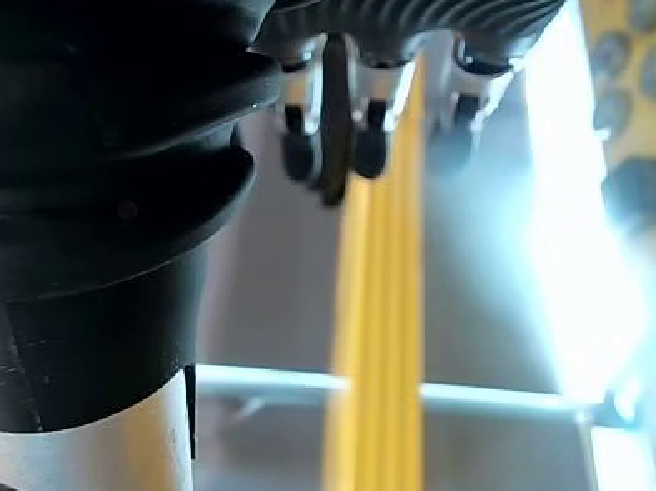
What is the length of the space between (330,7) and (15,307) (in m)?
0.073

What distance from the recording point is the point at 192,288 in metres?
0.076

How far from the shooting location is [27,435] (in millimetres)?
73

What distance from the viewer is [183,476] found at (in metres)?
0.095

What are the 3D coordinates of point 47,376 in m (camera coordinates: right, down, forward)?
(-0.038, 0.018, 0.068)

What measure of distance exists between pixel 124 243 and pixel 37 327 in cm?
1.7

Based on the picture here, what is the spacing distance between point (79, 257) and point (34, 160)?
0.47 inches

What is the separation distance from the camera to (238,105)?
6.3 cm

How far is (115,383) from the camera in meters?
0.073

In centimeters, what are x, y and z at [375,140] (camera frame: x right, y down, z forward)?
(1.7, -3.7, 17.7)

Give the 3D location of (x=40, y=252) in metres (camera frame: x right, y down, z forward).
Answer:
(-0.032, 0.001, 0.054)

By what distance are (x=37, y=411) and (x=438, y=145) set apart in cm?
12.7

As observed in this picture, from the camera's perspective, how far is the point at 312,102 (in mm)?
158

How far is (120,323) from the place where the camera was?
0.223ft

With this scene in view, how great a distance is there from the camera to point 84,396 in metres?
0.072

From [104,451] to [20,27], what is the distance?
0.063 meters

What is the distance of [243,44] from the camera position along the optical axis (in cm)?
6.2
